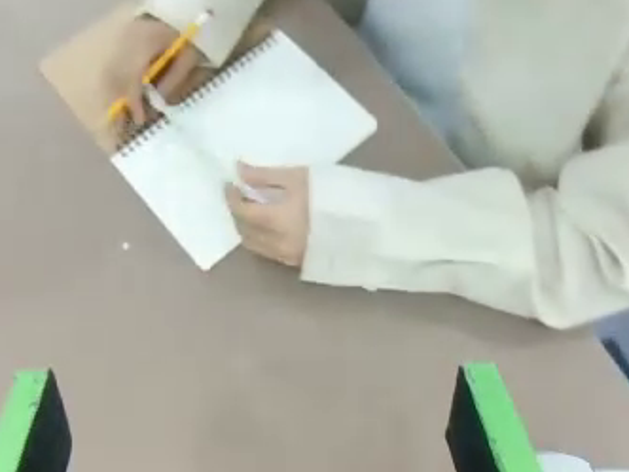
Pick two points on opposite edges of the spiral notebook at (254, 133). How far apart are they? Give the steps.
Physical size ~ 20.9 cm
Opposite edges: (155, 216), (326, 75)
Size in pixels = sqrt((326 - 155)**2 + (216 - 75)**2) = 222 px
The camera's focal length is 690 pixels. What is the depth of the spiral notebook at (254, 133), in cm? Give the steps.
Distance from the camera = focal length * physical size / size in pixels = 690 * 20.9 / 222 = 65.0 cm
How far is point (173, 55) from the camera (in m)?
0.59
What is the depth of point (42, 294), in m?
0.57
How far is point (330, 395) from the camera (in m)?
0.55
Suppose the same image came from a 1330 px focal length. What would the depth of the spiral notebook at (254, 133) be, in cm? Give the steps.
Distance from the camera = focal length * physical size / size in pixels = 1330 * 20.9 / 222 = 125.2 cm
